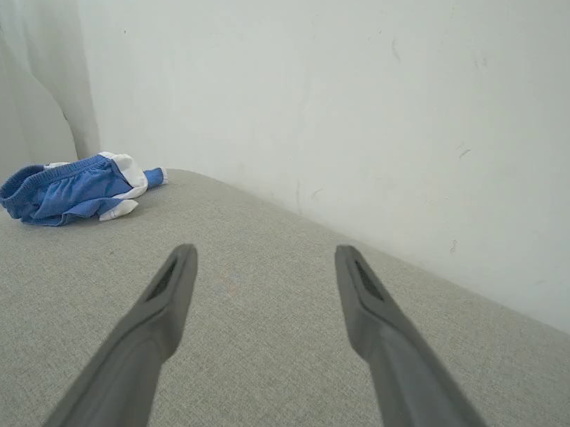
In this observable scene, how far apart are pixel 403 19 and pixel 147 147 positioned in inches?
27.40

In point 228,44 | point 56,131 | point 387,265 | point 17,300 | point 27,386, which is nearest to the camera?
point 27,386

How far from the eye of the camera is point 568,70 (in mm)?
358

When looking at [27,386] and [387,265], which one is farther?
[387,265]

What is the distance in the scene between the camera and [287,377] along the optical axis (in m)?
0.234

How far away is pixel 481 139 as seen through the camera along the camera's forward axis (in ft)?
1.396

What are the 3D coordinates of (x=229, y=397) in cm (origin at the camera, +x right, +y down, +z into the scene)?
(-3.7, 12.2, 21.7)

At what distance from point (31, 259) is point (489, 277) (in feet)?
1.827

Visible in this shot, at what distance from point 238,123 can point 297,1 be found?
0.230m

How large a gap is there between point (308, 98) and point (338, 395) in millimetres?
452

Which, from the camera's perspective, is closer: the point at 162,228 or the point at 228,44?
the point at 162,228

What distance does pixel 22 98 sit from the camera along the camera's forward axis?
2.915 ft

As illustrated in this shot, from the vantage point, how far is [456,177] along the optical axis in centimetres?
45.6

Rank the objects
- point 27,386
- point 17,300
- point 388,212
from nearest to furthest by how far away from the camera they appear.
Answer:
point 27,386
point 17,300
point 388,212

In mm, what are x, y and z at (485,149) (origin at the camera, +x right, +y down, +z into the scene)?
(241, -77, 426)

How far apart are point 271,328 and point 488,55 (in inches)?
14.96

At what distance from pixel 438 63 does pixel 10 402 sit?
528 millimetres

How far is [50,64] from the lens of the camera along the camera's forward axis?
113.1cm

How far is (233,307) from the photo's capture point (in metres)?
0.293

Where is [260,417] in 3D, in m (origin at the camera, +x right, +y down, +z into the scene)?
(-0.015, 0.129, 0.207)

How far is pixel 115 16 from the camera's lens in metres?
0.814

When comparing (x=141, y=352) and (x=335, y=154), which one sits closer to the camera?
(x=141, y=352)

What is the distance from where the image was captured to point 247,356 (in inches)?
9.76
